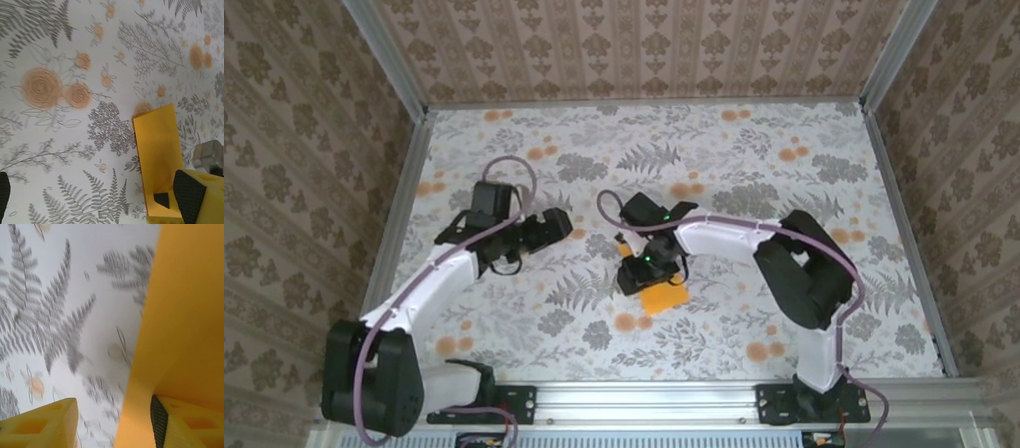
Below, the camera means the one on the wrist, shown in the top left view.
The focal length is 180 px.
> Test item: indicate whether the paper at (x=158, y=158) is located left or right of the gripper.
For alignment with the paper at (x=158, y=158), the direction of travel is right.
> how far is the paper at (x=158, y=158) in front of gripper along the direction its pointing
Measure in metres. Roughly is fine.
The forward offset of the paper at (x=158, y=158) from the gripper's fingertips along the approach axis is 0.13 m.
